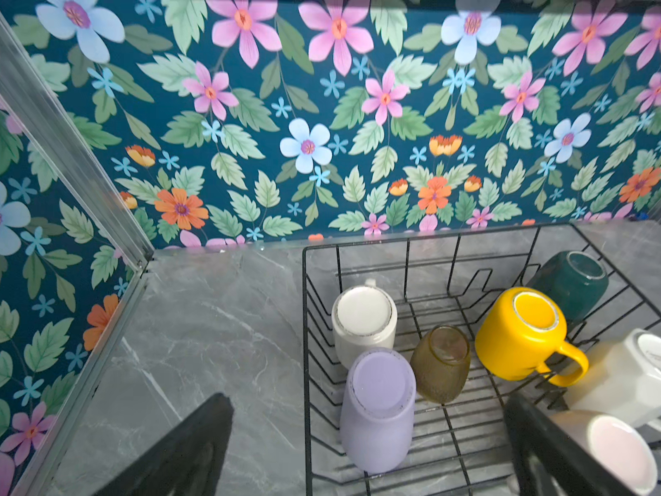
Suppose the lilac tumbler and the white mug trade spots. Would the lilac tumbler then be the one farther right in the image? Yes
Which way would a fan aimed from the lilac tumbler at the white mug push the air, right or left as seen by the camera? Right
